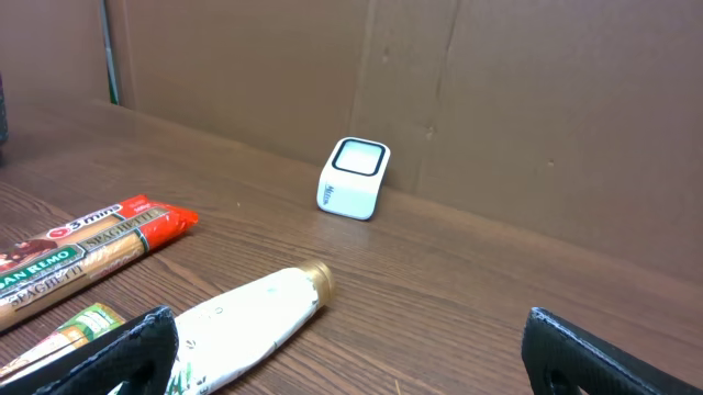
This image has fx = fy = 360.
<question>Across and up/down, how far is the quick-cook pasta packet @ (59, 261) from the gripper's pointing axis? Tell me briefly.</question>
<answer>You'd move 10.3 in left and 4.6 in down.</answer>
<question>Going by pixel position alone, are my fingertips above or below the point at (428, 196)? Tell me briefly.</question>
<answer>The fingertips appear below the point at (428, 196) in the picture.</answer>
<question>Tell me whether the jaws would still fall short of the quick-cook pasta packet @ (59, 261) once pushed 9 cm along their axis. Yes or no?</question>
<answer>Yes.</answer>
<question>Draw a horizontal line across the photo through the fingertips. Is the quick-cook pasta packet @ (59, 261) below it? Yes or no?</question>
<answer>No.</answer>
